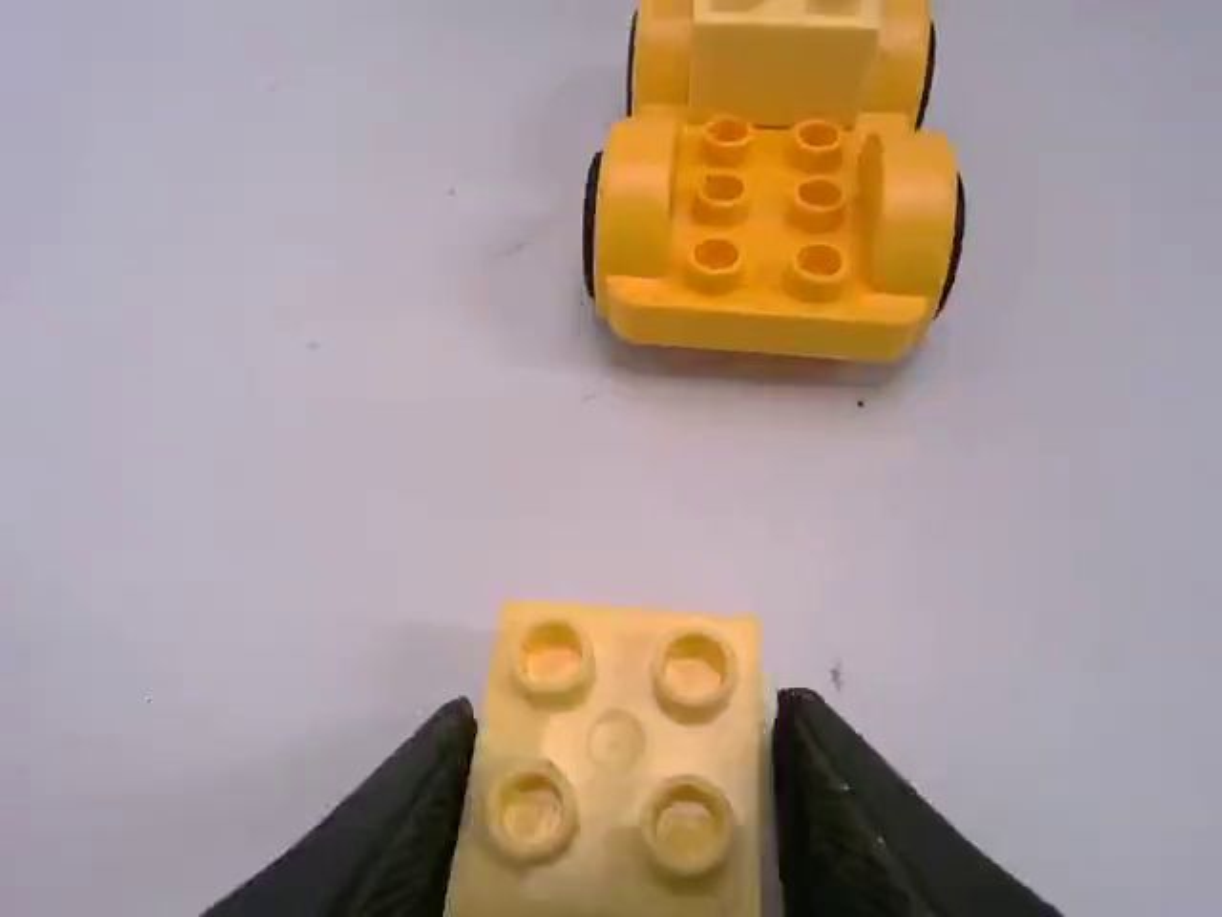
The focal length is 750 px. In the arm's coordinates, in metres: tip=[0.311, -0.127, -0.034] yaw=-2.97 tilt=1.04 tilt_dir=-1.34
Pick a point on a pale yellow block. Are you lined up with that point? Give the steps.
Pale yellow block: at (613, 742)
Going straight down, the gripper lands at: (631, 736)
Gap right in the picture ≈ 0.000 m
Gap up in the picture ≈ -0.005 m
Picture right, in the arm's axes = (cos(yaw), sin(yaw)) = (cos(-2.97), sin(-2.97)) = (-0.985, -0.171)
Picture up, in the arm's axes = (-sin(yaw), cos(yaw)) = (0.171, -0.985)
Move = gap right · picture right + gap up · picture up = 0.000 · (-0.985, -0.171) + (-0.005) · (0.171, -0.985) = (-0.001, 0.005) m
Goal = tip + move = (0.311, -0.127) + (-0.001, 0.005) = (0.310, -0.122) m
Distance to move = √((-0.001)² + 0.005²) = 0.005 m
Lined up (within 0.02 m)? 0.005 < 0.02, so yes
